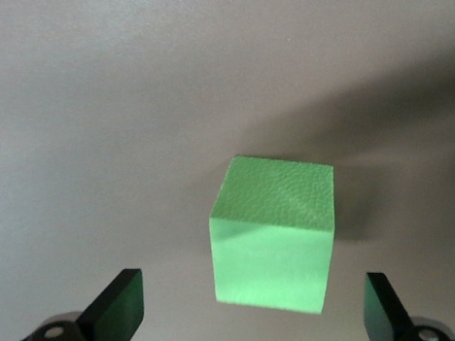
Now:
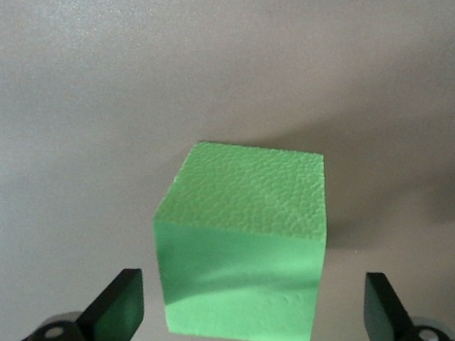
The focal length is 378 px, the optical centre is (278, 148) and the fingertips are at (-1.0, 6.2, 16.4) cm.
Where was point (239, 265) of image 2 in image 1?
[271, 251]
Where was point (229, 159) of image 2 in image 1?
[261, 170]
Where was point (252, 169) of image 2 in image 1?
[278, 178]
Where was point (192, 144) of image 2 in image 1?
[231, 157]
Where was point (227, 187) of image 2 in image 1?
[260, 192]
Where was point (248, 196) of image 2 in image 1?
[277, 200]
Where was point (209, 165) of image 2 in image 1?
[246, 175]
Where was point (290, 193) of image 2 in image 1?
[307, 197]
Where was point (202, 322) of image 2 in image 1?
[242, 292]
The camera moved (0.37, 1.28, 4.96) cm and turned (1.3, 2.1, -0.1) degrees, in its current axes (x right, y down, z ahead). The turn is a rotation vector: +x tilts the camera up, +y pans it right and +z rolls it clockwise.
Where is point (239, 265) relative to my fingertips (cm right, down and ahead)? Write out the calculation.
Match in image 1: (271, 251)
Lens distortion: small
With the camera's turn undone = (271, 251) rotated by (-1.3, -2.1, 0.1) degrees = (257, 260)
Disparity in x = 257 - 239 = 18 px
Pixels from centre = 257 - 278 = -21 px
Depth = (focal length * move right - pixels from centre * move ahead) / disparity = (378 * 0.37 - (-21) * 4.96) / 18 = (139.86 - (-104.16)) / 18 = 244.02 / 18 = 13.6 cm
Right of the camera = (x - centre x) * depth / focal length = (239 - 278) * 13.6 / 378 = -1.4 cm
Down from the camera = (y - centre y) * depth / focal length = (265 - 148) * 13.6 / 378 = 4.2 cm
From the fingertips = (right, down, depth) - fingertips = (-1.4, 4.2, 13.6) - (-1.0, 6.2, 16.4) = (-0.4, -2.0, -2.8) cm
If I closed now, would that point be between the fingertips? no
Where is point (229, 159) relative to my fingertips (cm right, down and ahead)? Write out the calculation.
Match in image 1: (261, 170)
Lens distortion: small
With the camera's turn undone = (261, 170) rotated by (-1.3, -2.1, 0.1) degrees = (247, 179)
Disparity in y = 179 - 159 = 20 px
Pixels from centre = 179 - 148 = 31 px
Depth = (focal length * move down - pixels from centre * move ahead) / disparity = (378 * 1.28 - 31 * 4.96) / 20 = (483.84 - 153.76) / 20 = 330.08 / 20 = 16.5 cm
Right of the camera = (x - centre x) * depth / focal length = (229 - 278) * 16.5 / 378 = -2.1 cm
Down from the camera = (y - centre y) * depth / focal length = (159 - 148) * 16.5 / 378 = 0.5 cm
From the fingertips = (right, down, depth) - fingertips = (-2.1, 0.5, 16.5) - (-1.0, 6.2, 16.4) = (-1.1, -5.7, 0.1) cm
If I closed now, would that point be between the fingertips? no
